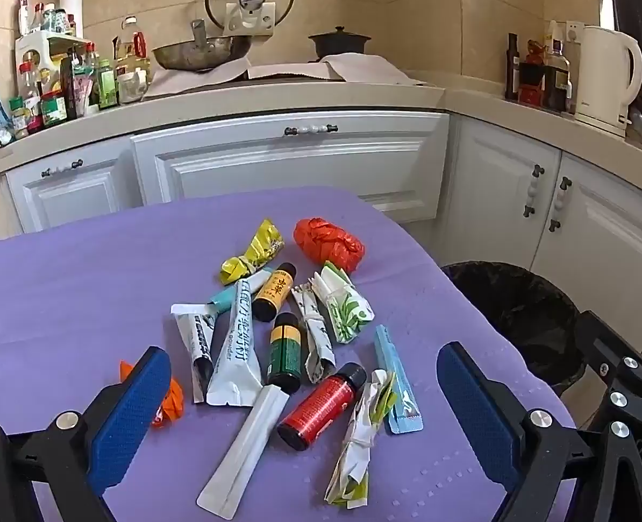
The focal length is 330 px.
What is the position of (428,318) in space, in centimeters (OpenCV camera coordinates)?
(9.6, 5.1, 28.0)

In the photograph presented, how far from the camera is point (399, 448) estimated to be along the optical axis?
0.180m

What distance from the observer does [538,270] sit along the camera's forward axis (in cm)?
62.2

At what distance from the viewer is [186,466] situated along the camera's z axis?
16.3 cm

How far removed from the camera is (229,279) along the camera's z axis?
12.45 inches

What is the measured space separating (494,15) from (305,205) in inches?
37.68

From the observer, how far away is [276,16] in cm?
95.9

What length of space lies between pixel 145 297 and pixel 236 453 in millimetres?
202

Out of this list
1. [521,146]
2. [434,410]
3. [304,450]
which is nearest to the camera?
[304,450]

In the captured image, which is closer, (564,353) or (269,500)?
(269,500)

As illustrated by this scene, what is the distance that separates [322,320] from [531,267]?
607 millimetres

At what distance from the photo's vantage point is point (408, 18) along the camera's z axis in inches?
37.89

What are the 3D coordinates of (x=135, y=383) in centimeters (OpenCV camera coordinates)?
(-5.4, 3.6, 8.1)

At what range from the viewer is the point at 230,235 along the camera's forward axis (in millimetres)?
410

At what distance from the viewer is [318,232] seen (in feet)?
1.084

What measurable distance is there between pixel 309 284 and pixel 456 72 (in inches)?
36.01

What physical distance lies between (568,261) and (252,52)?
120.1 cm

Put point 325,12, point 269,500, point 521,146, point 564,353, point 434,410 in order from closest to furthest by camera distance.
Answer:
point 269,500
point 434,410
point 564,353
point 521,146
point 325,12

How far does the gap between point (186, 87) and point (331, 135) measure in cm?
36.4

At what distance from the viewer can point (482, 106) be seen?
65.4 centimetres

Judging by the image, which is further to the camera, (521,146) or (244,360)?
(521,146)

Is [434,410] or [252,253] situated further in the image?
[252,253]

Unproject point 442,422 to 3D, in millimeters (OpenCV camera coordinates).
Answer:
(83, 108, 193)
